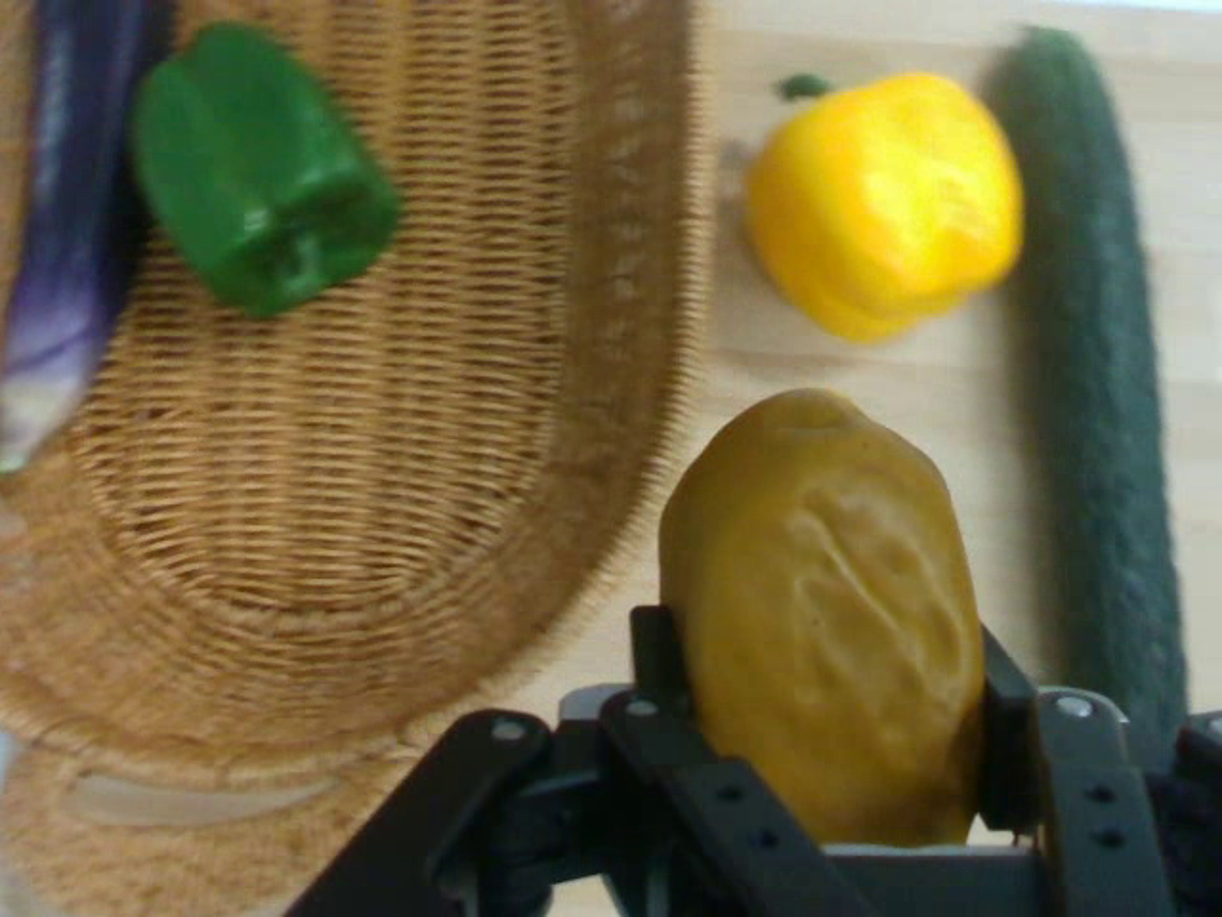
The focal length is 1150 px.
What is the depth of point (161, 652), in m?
0.384
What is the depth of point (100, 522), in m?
0.397
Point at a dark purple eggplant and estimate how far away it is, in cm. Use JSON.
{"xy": [67, 209], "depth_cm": 38.6}
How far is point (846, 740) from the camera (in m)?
0.146
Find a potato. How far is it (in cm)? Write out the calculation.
Position in the image: (823, 591)
Edges: (680, 627), (977, 611)
Size in the image = sqrt((977 - 680)**2 + (627 - 611)**2) = 297 px
Actual size ~ 4.0 cm
Depth = focal length * actual size / size in the image = 1150 * 4.0 / 297 = 15.5 cm
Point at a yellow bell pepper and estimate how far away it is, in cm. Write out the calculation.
Position in the image: (888, 201)
Edges: (762, 265), (1006, 143)
Size in the image = sqrt((1006 - 762)**2 + (265 - 143)**2) = 273 px
Actual size ~ 8.2 cm
Depth = focal length * actual size / size in the image = 1150 * 8.2 / 273 = 34.5 cm
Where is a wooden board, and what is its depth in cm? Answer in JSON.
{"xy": [745, 363], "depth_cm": 40.4}
